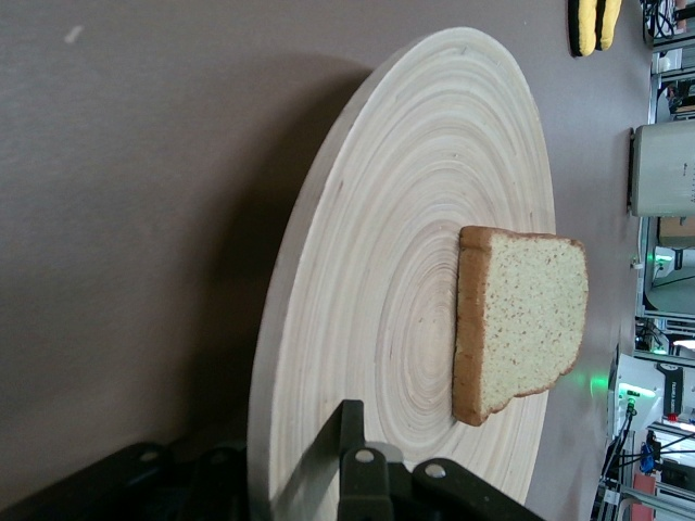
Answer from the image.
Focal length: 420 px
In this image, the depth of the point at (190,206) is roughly 5.0 inches.
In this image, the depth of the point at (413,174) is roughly 7.2 inches.
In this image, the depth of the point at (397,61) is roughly 5.4 inches.
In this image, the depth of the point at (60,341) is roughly 4.0 inches.
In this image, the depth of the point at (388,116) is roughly 5.7 inches.
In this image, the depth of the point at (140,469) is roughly 4.2 inches.
